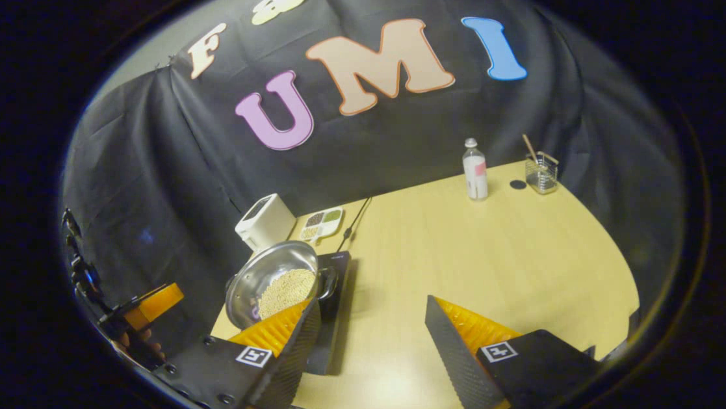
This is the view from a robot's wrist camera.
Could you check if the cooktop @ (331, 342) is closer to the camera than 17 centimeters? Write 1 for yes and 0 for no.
0

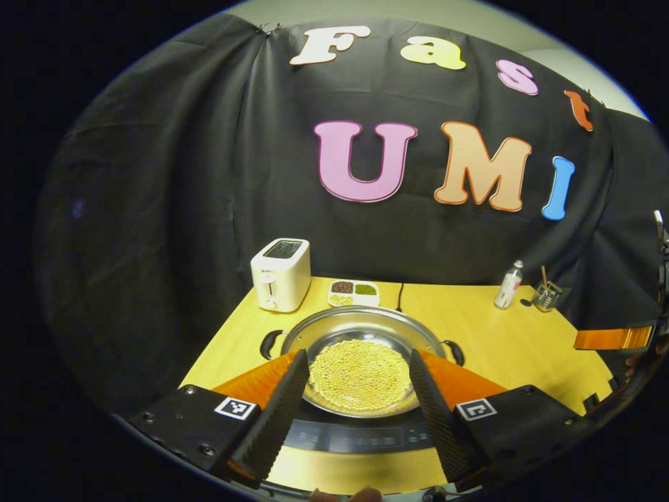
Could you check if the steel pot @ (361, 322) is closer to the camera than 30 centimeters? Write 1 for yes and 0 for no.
0

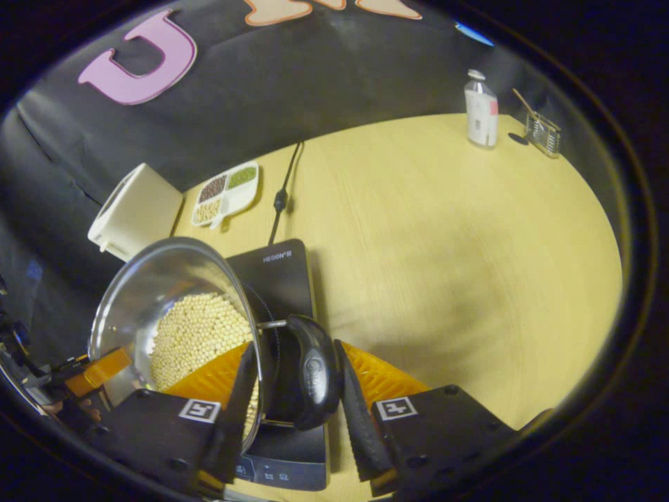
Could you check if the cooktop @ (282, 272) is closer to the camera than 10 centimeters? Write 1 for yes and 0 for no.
0

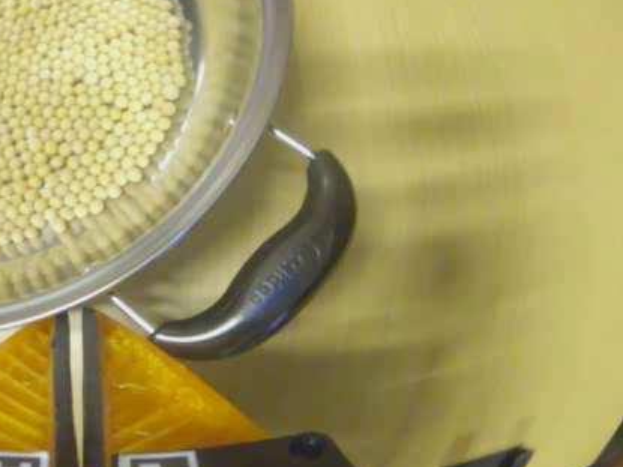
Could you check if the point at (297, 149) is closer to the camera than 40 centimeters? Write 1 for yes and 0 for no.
1

